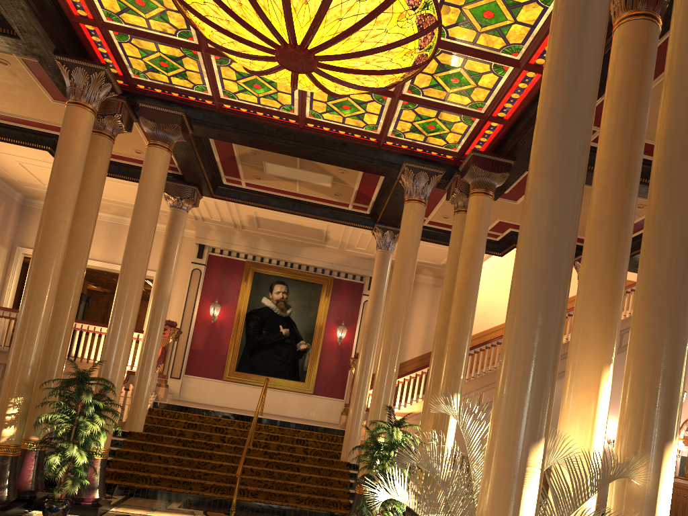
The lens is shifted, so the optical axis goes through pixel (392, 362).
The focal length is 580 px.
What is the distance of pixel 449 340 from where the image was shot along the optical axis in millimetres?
8319

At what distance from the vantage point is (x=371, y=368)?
1212 cm

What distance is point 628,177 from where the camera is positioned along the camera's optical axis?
4.44m

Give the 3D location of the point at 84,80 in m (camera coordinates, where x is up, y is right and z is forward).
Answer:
(3.65, -4.02, 7.58)

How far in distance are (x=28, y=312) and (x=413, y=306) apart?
38.0 feet

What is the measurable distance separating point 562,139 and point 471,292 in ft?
16.0

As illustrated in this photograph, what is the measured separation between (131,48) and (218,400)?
10.1 metres

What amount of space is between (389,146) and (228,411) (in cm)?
690

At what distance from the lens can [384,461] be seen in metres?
8.21

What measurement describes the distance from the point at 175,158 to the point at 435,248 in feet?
21.9

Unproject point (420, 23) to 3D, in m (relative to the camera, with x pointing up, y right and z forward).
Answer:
(3.46, 0.27, 5.97)

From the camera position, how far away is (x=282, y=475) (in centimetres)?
1103

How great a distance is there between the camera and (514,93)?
730cm

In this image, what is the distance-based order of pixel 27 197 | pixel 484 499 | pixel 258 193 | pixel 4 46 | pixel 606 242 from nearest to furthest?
pixel 484 499 → pixel 606 242 → pixel 4 46 → pixel 258 193 → pixel 27 197

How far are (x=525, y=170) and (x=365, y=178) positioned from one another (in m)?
3.21

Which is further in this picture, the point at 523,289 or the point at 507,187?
the point at 507,187

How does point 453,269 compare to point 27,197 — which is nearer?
point 453,269

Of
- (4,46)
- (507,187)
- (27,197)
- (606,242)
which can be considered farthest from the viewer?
(27,197)

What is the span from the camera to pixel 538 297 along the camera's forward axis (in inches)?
133

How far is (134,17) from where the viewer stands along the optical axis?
696 cm

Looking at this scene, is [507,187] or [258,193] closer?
[507,187]

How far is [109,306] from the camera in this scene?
21.3m

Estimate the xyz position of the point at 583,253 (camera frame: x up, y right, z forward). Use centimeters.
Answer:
(84, 150, 455)
